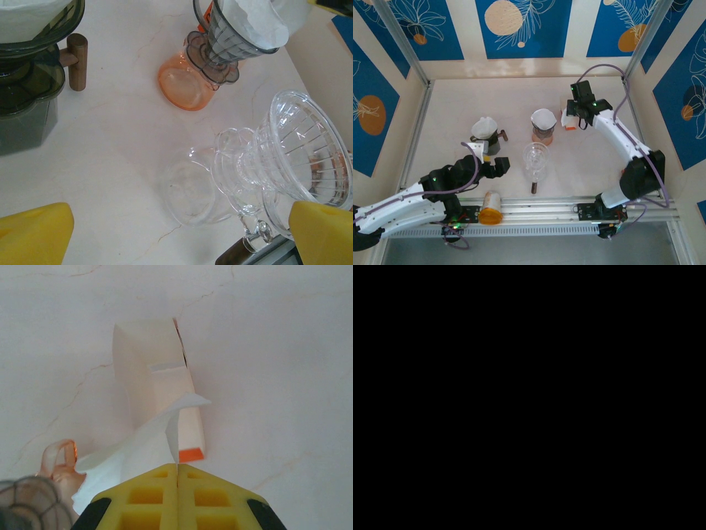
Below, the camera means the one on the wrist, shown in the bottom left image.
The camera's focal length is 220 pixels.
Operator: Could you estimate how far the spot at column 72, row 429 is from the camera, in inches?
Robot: 11.5in
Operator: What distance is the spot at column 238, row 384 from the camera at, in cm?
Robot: 30.6cm
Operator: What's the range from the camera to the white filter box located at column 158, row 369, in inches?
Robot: 12.2in
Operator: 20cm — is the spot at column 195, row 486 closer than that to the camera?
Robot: yep
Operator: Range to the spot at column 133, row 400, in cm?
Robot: 30.1cm
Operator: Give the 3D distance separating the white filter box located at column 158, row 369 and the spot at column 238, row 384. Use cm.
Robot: 11.6cm
